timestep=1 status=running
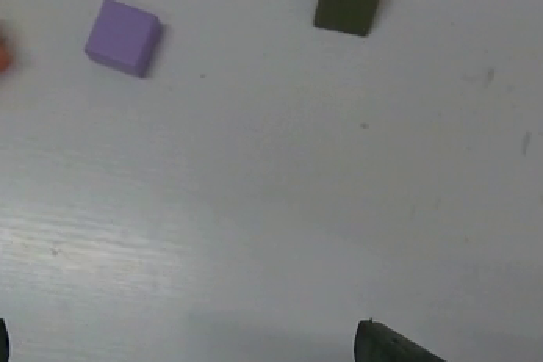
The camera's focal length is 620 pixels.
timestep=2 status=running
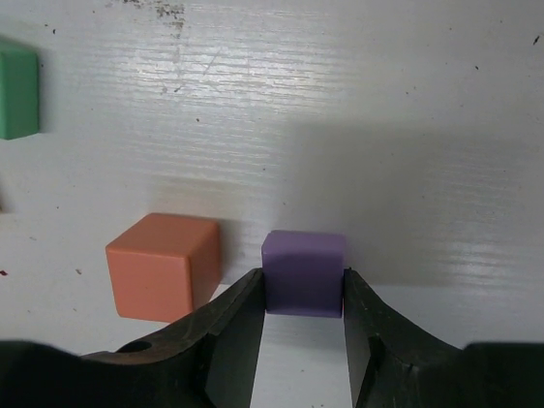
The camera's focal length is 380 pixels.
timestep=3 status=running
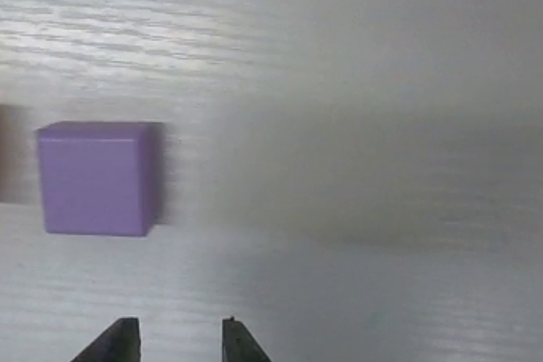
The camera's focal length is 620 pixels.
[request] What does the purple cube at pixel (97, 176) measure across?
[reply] 1.4 inches
